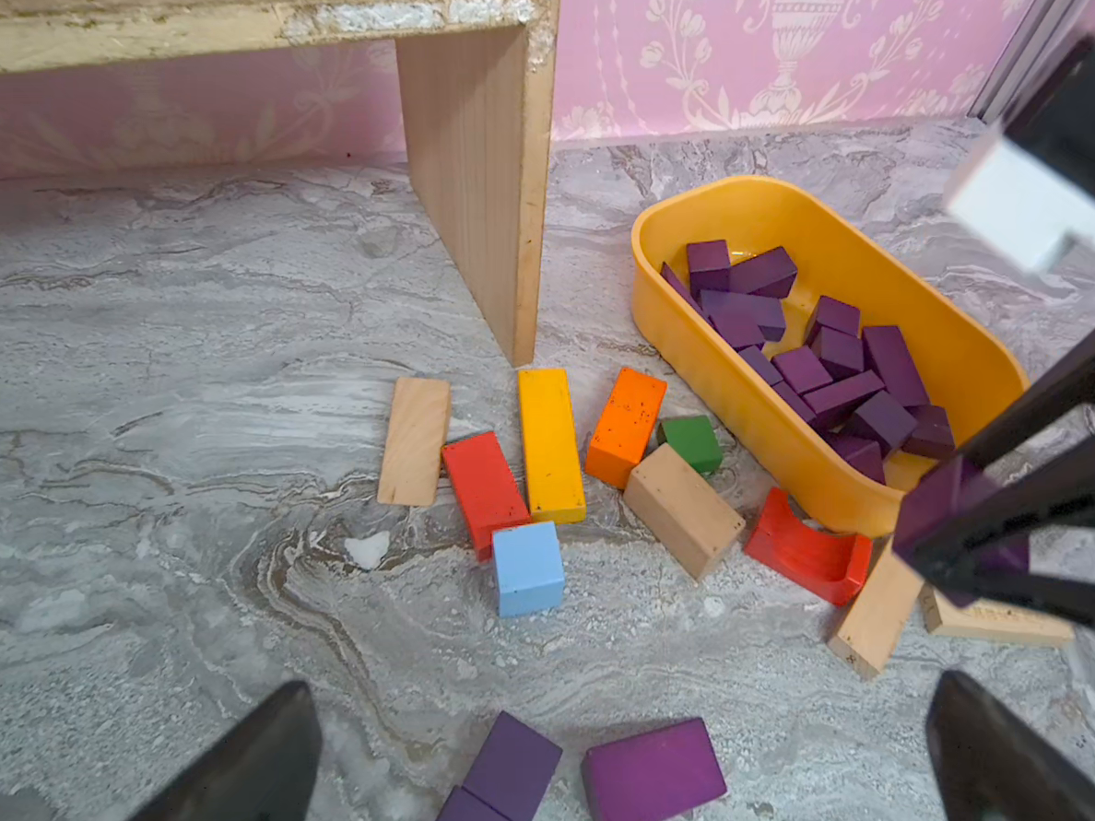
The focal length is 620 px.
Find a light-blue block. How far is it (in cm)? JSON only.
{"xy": [525, 548], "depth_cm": 29.4}
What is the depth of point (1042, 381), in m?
0.200
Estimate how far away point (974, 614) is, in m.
0.325
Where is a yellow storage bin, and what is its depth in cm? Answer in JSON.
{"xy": [759, 214], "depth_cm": 47.6}
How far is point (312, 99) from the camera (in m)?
0.494
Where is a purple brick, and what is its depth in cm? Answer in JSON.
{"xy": [654, 774], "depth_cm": 25.6}
